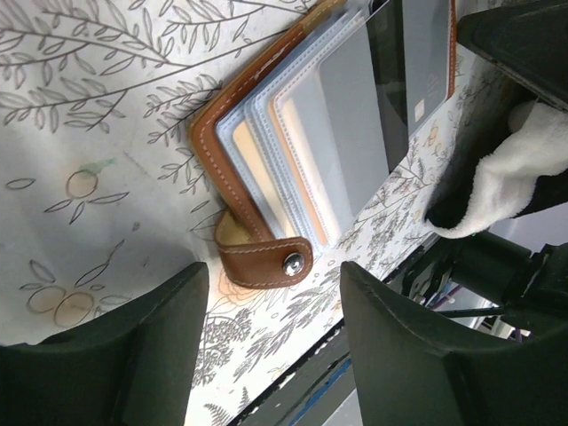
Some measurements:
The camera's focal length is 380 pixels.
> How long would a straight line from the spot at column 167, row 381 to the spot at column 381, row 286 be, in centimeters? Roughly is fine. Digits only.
6
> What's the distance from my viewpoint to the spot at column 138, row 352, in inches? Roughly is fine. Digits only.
3
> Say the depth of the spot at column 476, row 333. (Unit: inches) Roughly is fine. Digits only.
3
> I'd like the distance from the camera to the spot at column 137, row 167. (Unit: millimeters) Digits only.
114
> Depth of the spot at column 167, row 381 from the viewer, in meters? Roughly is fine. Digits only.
0.09
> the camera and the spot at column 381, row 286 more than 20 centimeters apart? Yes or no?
no
